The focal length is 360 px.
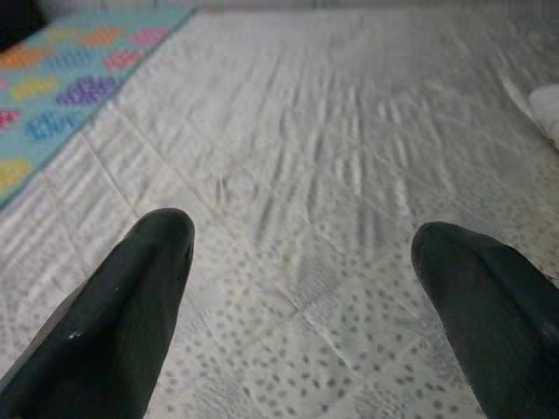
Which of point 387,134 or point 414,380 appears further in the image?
point 387,134

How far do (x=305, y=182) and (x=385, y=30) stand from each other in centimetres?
67.6

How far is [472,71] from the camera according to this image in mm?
796

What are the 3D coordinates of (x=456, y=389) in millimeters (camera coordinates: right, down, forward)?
(167, 176, 345)

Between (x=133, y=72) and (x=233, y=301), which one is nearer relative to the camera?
(x=233, y=301)

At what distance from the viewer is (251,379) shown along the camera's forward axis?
366 mm

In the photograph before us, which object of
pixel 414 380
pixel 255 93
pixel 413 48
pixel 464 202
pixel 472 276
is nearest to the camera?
pixel 472 276

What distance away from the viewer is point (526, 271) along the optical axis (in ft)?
0.231

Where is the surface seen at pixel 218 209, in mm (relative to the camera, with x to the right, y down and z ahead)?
(-102, -1, 544)

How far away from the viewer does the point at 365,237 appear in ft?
1.592

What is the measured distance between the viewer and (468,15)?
101.5 centimetres

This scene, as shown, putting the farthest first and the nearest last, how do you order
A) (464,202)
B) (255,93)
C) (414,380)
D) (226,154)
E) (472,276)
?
(255,93) → (226,154) → (464,202) → (414,380) → (472,276)

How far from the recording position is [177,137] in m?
0.692

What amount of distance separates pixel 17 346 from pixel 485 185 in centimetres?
66.7

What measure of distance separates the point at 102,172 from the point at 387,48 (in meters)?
0.743

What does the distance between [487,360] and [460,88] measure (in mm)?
804

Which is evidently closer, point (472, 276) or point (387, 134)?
point (472, 276)

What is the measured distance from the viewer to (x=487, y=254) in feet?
0.248

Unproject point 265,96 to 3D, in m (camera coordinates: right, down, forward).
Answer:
(-0.042, -0.249, 0.776)

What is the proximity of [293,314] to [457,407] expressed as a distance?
18.3 cm

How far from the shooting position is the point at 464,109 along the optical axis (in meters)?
0.693

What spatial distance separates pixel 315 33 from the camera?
1.011m
